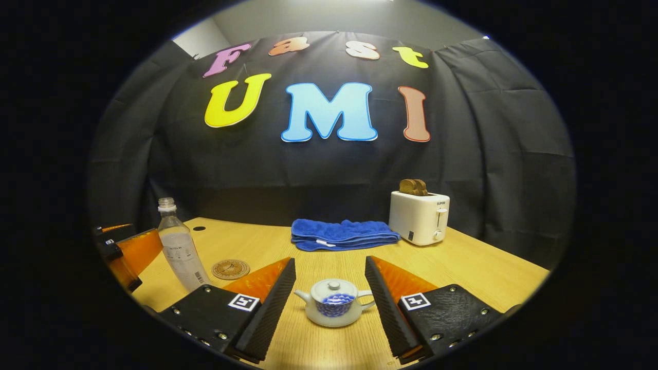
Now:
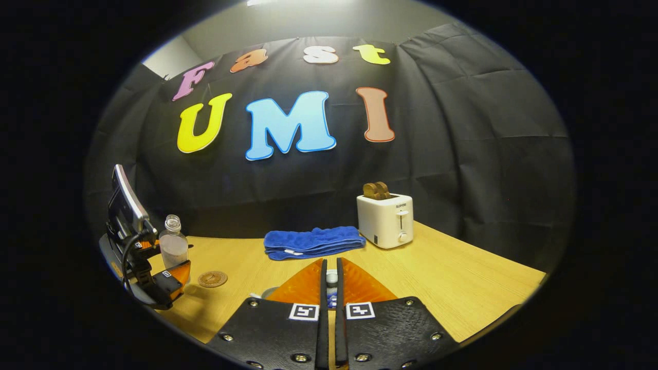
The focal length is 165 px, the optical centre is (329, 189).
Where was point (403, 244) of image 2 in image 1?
[436, 243]
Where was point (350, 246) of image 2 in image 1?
[385, 241]
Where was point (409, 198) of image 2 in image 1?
[447, 197]
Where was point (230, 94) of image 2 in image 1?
[269, 75]
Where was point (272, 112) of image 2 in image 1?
[314, 96]
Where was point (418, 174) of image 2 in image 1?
[448, 178]
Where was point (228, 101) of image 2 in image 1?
[266, 81]
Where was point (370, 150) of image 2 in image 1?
[406, 148]
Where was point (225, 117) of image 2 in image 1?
[262, 96]
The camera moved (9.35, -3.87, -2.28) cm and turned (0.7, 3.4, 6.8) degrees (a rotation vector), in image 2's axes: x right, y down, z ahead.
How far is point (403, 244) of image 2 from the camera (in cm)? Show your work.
In image 1: (436, 243)
Lens distortion: too large to triangulate
Depth ≈ 46.1 cm
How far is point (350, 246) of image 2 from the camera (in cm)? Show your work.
In image 1: (385, 241)
Lens distortion: too large to triangulate
Depth ≈ 49.0 cm
